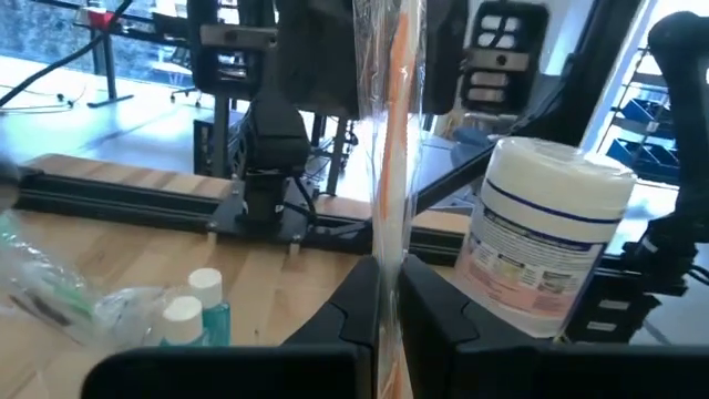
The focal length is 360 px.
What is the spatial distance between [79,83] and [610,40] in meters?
4.895

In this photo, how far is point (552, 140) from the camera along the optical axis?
0.435 meters

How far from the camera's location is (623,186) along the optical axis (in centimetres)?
25.1

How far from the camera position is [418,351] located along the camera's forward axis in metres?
0.077

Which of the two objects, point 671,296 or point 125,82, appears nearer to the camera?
point 671,296

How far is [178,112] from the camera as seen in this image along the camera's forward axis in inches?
154.99

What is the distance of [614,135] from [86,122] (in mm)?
5206

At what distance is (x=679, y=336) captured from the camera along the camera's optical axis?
189.7 cm

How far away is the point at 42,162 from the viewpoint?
22.27 inches

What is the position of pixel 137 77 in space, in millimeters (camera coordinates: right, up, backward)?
(-2392, 1376, -3884)

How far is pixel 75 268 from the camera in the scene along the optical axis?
14.74 inches

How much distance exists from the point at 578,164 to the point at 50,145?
335.5 centimetres

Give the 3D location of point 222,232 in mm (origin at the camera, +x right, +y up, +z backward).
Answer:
(-169, -37, -450)

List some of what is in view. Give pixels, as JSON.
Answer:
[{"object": "wrapped toothbrush", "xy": [390, 166]}]

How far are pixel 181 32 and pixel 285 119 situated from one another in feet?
11.960

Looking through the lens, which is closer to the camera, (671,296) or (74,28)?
(671,296)

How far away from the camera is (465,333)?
0.061 m

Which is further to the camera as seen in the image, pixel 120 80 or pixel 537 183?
pixel 120 80
